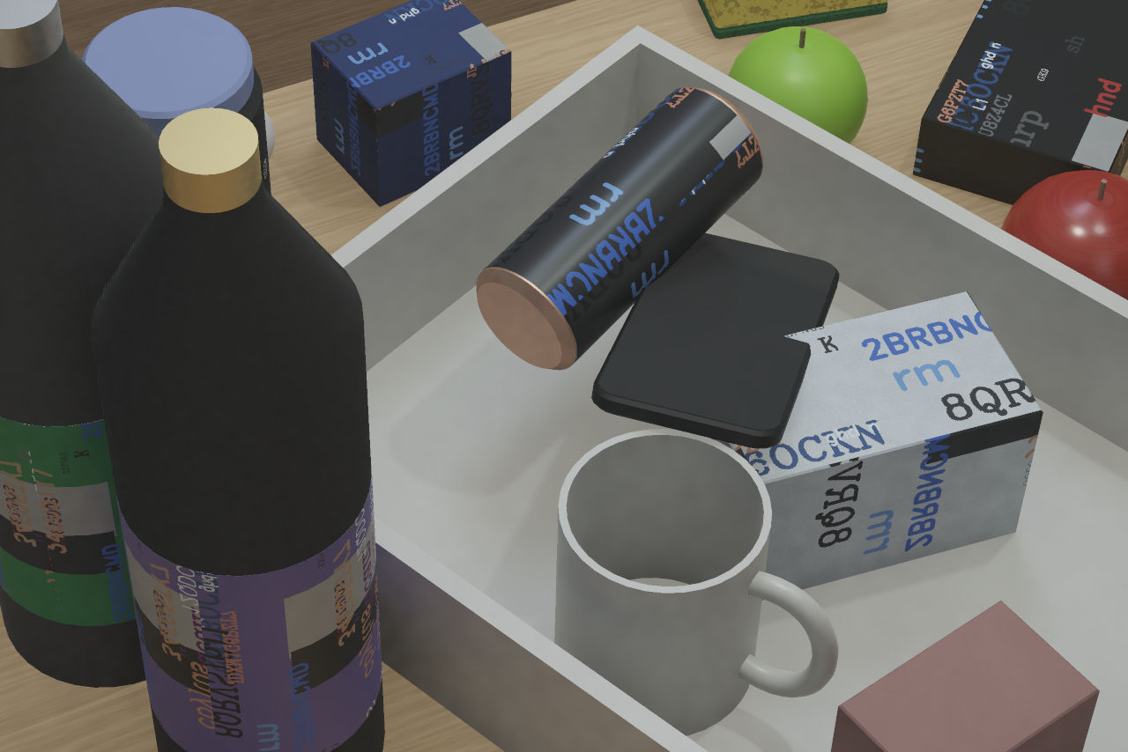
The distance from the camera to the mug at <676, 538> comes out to 41.6 inches.
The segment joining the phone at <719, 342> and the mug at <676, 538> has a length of 3.2 inches.
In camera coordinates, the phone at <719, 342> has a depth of 41.7 inches.
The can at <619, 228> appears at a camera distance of 42.3 inches.
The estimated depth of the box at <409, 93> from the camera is 47.0 inches.
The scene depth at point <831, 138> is 45.6 inches.
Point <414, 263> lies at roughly 44.9 inches from the camera.
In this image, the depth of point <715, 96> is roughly 43.8 inches.
